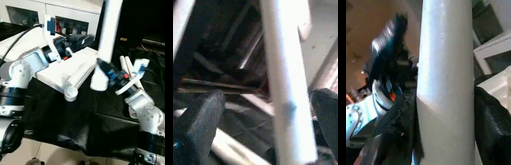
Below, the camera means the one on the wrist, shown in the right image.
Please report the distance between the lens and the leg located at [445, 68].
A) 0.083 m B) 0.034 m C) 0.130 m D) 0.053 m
A
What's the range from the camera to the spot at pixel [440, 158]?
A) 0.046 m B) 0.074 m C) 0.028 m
B
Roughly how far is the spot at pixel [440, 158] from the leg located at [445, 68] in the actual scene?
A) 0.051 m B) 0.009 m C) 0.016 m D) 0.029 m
A
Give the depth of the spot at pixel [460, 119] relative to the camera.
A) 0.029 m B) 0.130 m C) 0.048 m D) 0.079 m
D
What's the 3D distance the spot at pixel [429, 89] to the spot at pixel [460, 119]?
0.025 m.
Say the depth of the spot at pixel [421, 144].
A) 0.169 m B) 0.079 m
B
